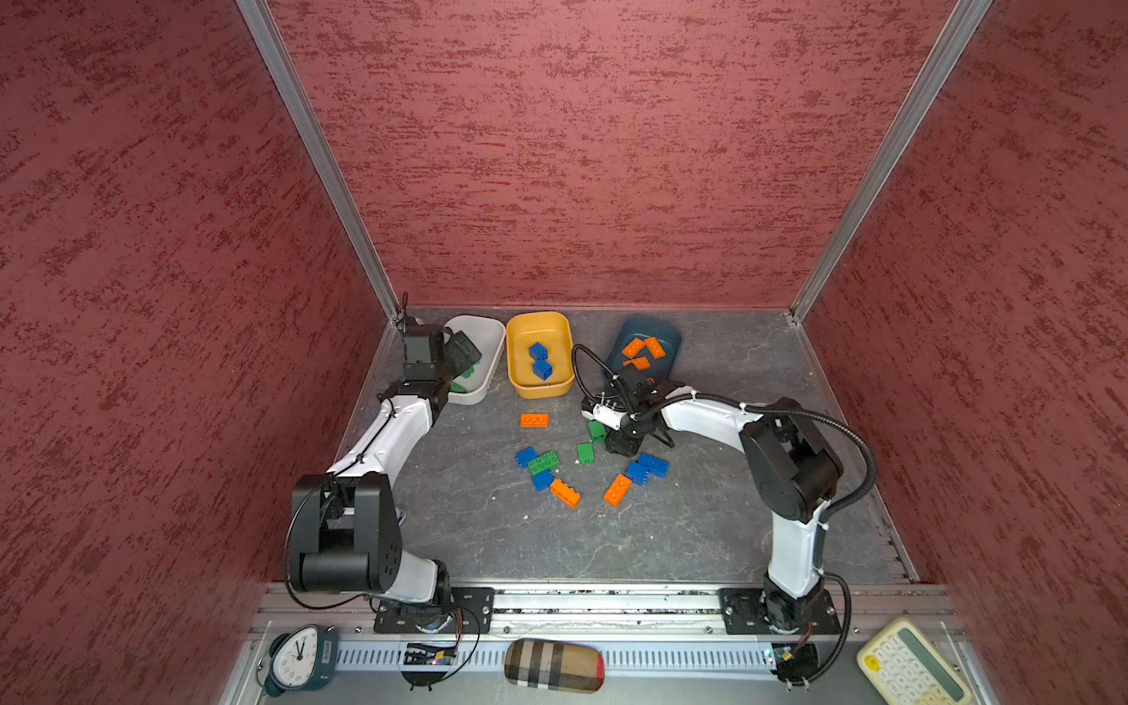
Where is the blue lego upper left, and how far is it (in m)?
(538, 351), 1.117 m
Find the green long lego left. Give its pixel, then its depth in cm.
(548, 462), 92.2 cm
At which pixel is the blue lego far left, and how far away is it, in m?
(527, 455), 0.947 m
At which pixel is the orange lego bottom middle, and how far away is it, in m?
(614, 495), 0.888 m
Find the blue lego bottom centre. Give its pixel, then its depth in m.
(543, 369), 1.072 m
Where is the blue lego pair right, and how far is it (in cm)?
(638, 472), 90.9 cm
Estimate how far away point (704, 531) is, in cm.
85.1
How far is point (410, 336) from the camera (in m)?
0.676
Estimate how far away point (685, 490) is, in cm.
90.5
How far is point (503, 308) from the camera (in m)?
1.253
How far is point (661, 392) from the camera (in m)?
0.723
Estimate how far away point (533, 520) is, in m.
0.859
